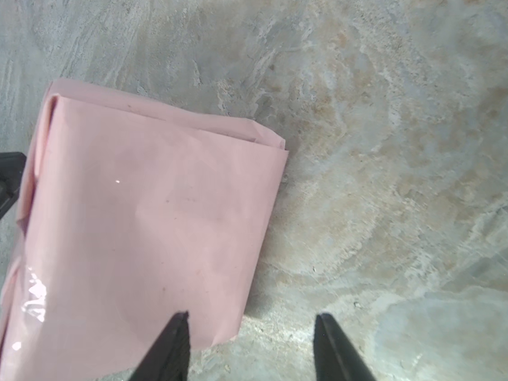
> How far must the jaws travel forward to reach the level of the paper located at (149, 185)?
Approximately 6.8 centimetres.
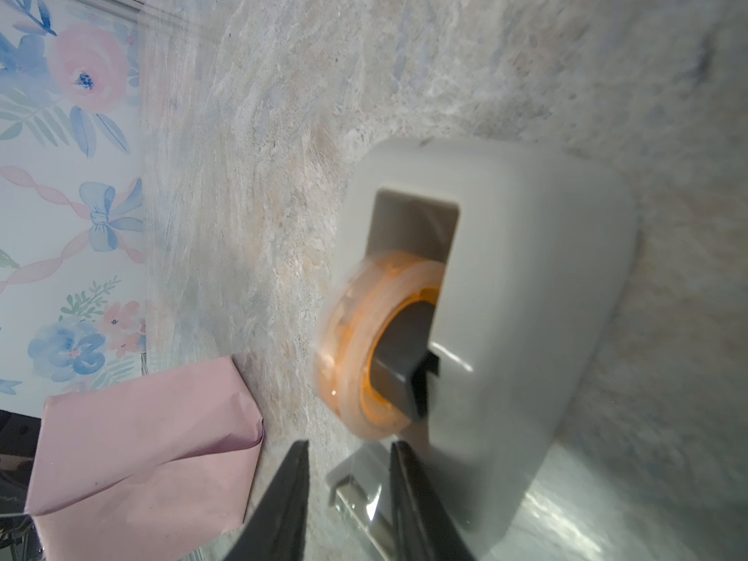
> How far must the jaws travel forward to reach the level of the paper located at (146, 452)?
Approximately 7.9 centimetres.
